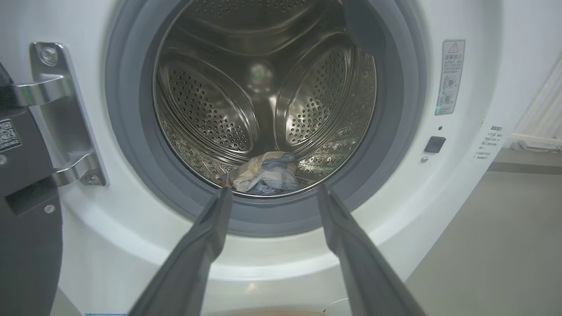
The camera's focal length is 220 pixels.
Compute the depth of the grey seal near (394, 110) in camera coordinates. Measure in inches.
9.7 in
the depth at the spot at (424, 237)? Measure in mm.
338 mm
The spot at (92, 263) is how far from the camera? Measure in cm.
26.8 cm
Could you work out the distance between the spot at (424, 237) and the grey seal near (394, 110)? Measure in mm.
227 mm
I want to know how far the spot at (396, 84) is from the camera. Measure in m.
0.228 m
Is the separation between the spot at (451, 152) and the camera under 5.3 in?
no
